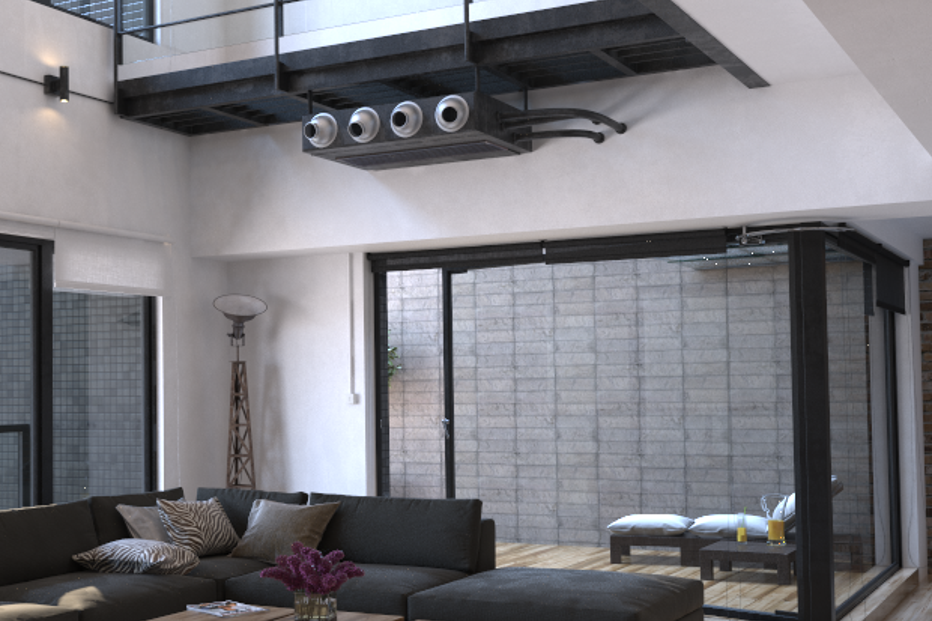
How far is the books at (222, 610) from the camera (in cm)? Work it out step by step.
Opposite edges: (193, 612), (261, 606)
Real span ≈ 27.2 cm
Span in the image = √((261 - 193)² + (612 - 606)²) = 68 px
Focal length ≈ 1330 px
Depth = focal length · real span / span in the image = 1330 · 27.2 / 68 = 532.0 cm
